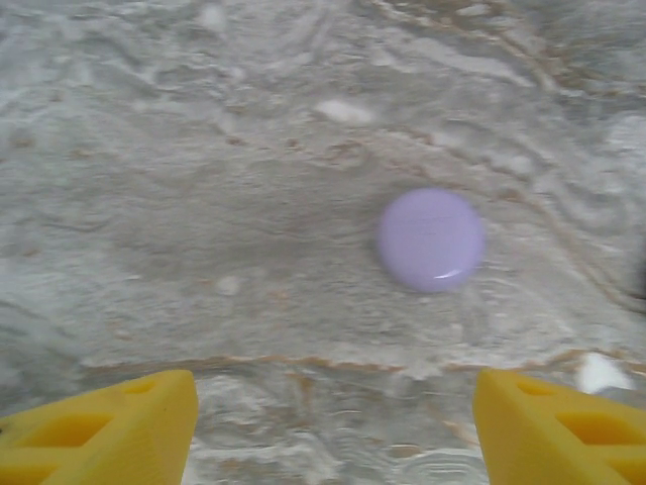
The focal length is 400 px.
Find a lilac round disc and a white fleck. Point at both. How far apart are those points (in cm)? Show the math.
Lilac round disc: at (431, 239), depth ≈ 17.9 cm
White fleck: at (601, 373), depth ≈ 17.5 cm
Difference across the image ≈ 9.6 cm
Depth difference = 17.9 - 17.5 = 0.4 cm
Total distance = √(difference across the image² + depth difference²) = √(9.6² + 0.4²) = 9.6 cm
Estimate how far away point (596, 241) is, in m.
0.19
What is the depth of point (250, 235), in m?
0.21
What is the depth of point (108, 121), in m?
0.24
